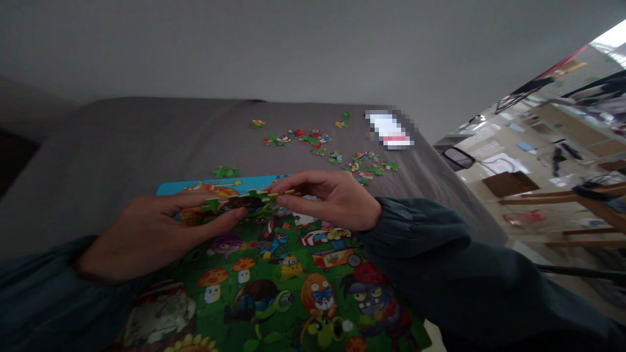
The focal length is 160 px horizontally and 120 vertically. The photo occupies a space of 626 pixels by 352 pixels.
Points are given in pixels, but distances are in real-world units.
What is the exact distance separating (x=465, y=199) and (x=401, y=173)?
143 millimetres

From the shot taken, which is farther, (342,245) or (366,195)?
(342,245)

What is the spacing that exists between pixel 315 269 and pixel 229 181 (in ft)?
0.674

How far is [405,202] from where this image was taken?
18.9 centimetres

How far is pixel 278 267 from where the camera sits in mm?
191

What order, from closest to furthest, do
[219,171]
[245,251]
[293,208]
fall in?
[293,208], [245,251], [219,171]

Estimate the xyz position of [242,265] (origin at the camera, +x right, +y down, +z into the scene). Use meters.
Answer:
(-0.088, 0.138, 0.184)

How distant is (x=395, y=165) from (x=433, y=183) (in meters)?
0.093

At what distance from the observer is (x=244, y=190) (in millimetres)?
238

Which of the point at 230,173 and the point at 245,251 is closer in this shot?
the point at 245,251

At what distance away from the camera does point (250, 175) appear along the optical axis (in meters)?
0.263

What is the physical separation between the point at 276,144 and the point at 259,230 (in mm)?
202

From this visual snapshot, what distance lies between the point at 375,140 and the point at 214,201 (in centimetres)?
34.6

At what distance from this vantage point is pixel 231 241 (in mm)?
197

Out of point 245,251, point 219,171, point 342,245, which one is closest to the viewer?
point 245,251

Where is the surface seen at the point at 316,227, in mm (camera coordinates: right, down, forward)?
(-2, 99, 227)

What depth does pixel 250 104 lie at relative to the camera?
0.351m

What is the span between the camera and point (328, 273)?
0.197 m

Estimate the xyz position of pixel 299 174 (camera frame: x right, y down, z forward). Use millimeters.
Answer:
(-18, -3, 160)

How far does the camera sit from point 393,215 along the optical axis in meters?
0.156

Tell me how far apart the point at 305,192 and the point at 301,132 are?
202 millimetres

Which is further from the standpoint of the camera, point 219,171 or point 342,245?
point 219,171

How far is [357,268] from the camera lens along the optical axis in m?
0.206
